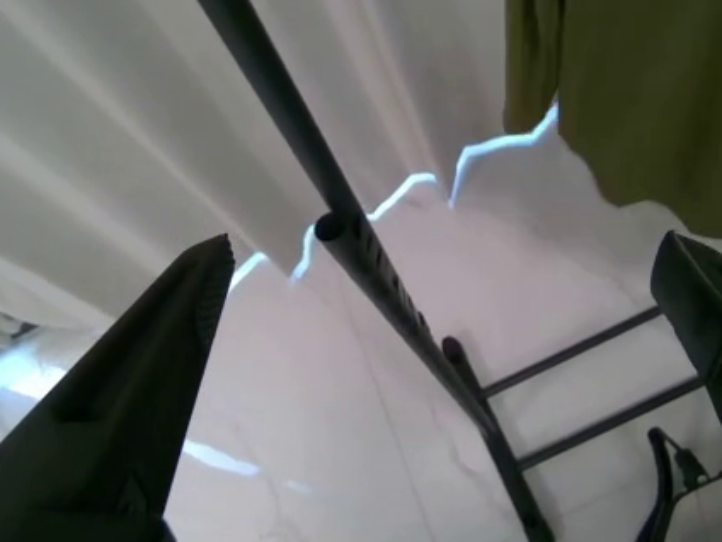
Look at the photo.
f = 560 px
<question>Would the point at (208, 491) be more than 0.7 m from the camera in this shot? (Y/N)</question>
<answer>Y</answer>
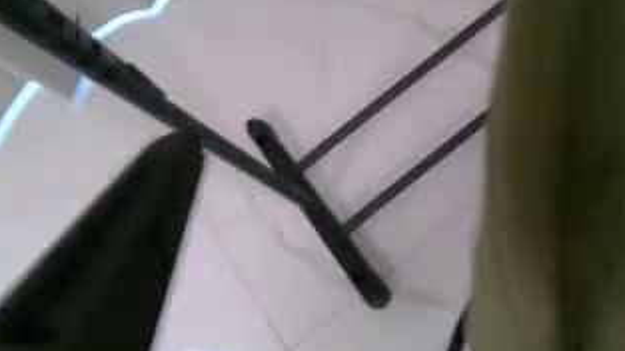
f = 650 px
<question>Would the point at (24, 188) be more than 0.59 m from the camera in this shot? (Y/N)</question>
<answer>Y</answer>
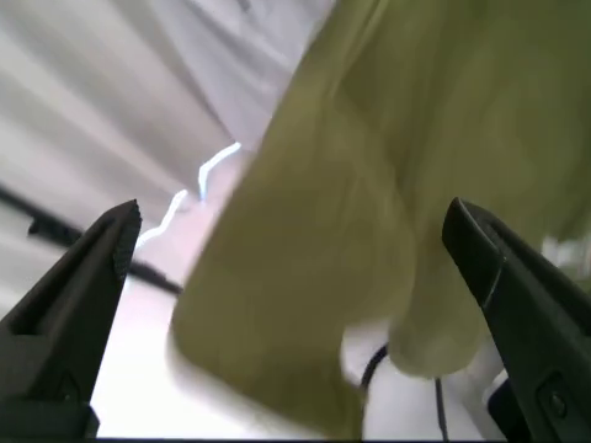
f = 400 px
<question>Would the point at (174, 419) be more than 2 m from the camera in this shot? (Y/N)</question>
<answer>N</answer>
